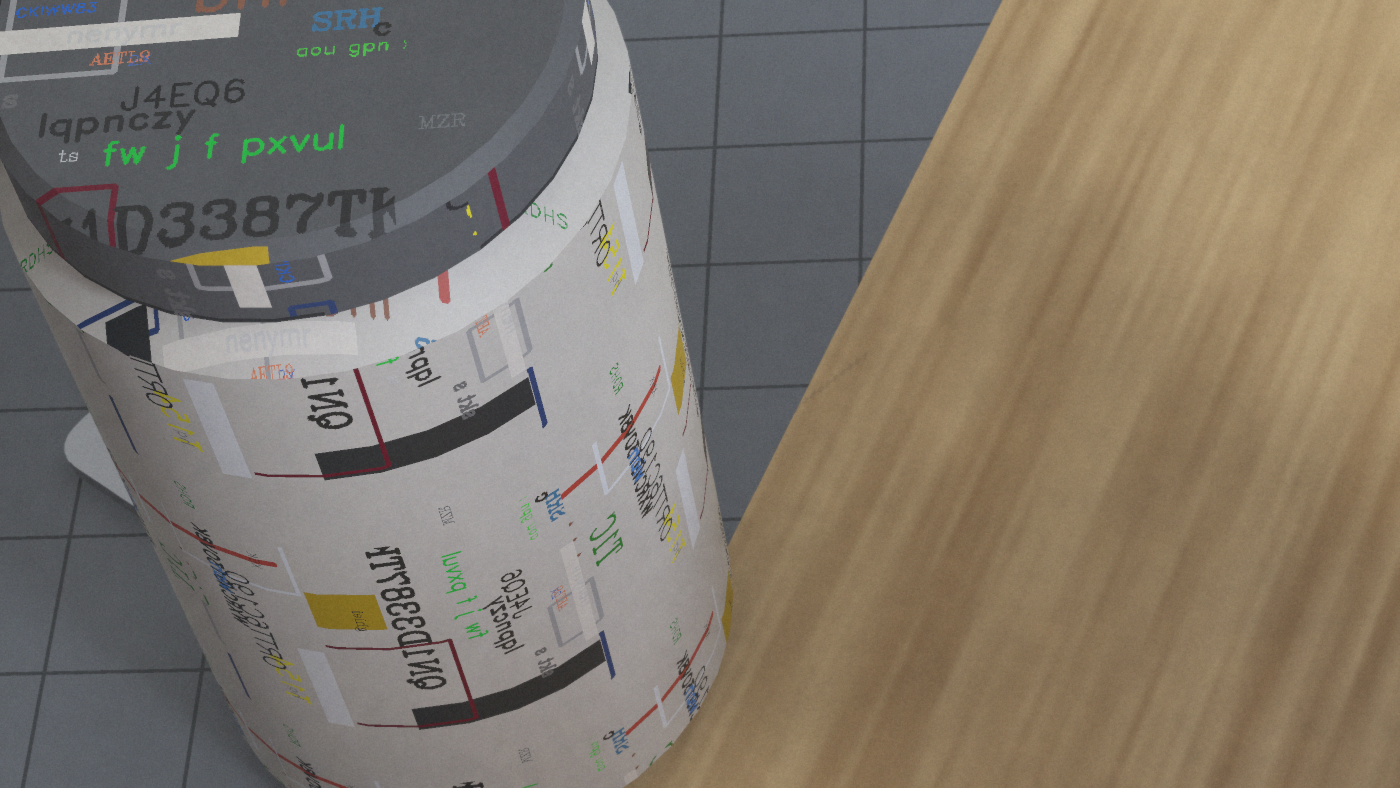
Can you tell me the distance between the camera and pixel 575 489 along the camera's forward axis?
0.418m

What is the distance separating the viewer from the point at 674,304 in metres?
0.434

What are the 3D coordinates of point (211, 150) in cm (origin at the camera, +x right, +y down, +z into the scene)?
(-5.8, -2.9, 37.4)

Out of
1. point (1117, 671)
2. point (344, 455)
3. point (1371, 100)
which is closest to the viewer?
point (344, 455)

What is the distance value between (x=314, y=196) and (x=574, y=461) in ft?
0.204

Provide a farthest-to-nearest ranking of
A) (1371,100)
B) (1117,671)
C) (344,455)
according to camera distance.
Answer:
(1371,100)
(1117,671)
(344,455)

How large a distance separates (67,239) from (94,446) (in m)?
0.158

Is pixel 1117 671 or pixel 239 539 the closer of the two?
pixel 239 539

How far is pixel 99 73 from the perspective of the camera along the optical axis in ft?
1.257

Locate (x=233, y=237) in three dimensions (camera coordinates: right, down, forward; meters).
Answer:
(-0.054, -0.018, 0.366)

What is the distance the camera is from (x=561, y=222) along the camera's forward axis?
0.385 meters

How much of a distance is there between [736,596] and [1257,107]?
0.426ft

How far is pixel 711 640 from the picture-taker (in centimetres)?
47.9

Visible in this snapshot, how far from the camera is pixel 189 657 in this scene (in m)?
0.507

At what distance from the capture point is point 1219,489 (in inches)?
19.79

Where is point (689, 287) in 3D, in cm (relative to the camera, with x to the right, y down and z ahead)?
(-0.2, -1.8, 53.9)

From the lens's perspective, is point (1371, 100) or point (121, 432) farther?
point (1371, 100)

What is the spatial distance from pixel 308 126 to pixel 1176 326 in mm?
194

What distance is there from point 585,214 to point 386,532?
51mm

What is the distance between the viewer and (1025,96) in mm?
554

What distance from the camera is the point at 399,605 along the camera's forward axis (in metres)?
0.420

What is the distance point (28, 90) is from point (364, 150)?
0.145 ft

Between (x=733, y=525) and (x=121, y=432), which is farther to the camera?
(x=733, y=525)
